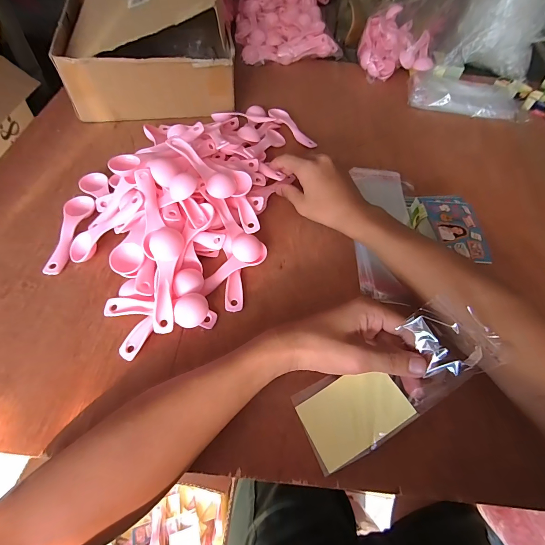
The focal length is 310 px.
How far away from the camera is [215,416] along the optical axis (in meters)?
0.253

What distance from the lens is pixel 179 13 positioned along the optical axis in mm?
432

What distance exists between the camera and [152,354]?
0.319 metres

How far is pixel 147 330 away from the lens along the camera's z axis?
0.323 metres

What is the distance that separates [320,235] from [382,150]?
0.748 ft

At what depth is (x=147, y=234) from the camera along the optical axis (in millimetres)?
344

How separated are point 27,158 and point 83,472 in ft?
1.526

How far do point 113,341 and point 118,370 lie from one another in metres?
0.031

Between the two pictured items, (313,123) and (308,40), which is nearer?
(313,123)

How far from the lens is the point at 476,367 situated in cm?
24.4

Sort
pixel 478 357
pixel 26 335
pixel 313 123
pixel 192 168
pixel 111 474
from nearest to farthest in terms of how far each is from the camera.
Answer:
pixel 111 474
pixel 478 357
pixel 26 335
pixel 192 168
pixel 313 123

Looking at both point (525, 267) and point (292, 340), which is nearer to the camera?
point (292, 340)

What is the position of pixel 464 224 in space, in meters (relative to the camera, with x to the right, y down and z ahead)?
(0.244, -0.062, 0.391)

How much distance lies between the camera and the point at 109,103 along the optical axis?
0.501 metres

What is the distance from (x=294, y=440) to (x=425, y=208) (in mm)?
317

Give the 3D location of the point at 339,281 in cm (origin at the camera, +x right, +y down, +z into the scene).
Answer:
(8.1, 1.0, 37.5)

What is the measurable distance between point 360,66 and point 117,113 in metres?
0.510

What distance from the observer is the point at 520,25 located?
0.594 m

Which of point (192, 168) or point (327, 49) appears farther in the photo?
point (327, 49)

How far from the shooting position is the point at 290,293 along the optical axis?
1.201 feet

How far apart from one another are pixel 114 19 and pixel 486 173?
660 millimetres

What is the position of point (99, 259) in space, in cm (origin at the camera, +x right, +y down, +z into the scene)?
(-20.8, -1.7, 37.8)

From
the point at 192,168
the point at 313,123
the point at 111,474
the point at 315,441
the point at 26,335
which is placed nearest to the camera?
the point at 111,474
